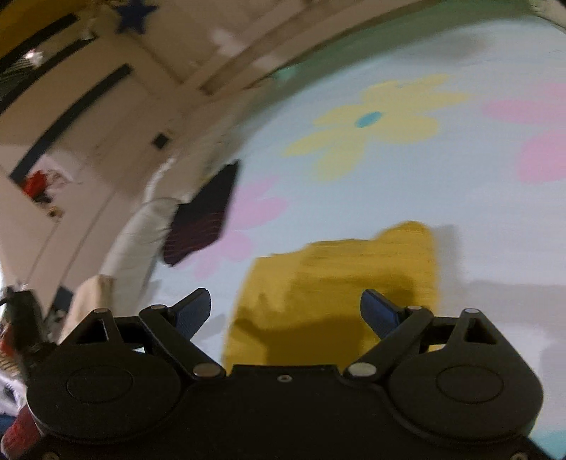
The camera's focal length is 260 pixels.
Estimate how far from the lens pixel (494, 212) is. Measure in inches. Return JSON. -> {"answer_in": 7}
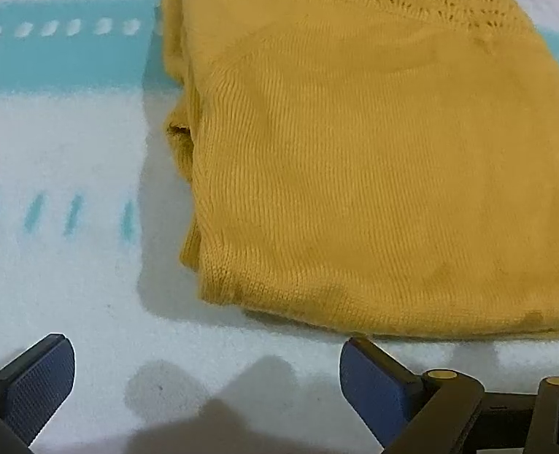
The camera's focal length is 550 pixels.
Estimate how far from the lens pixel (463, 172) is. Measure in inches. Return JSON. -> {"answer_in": 8}
